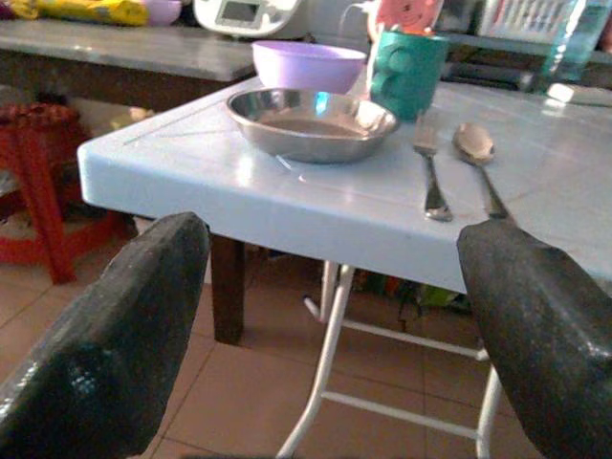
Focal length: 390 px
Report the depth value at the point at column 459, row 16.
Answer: Approx. 32 inches.
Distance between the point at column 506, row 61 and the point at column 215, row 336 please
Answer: Approx. 37 inches.
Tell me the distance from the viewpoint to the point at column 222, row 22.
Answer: Approx. 37 inches.
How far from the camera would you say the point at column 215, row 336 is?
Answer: Approx. 40 inches.
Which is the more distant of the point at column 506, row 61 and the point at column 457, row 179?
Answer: The point at column 506, row 61.
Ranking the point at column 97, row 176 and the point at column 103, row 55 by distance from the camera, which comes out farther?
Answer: The point at column 103, row 55.
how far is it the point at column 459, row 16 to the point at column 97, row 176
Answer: Approx. 33 inches.
